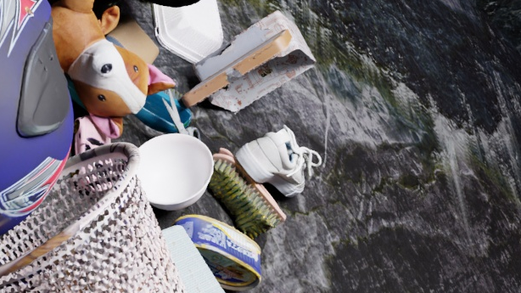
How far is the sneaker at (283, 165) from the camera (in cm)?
126.2
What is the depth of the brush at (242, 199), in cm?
120.2
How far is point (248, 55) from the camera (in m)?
1.19
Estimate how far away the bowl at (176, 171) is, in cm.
107.8
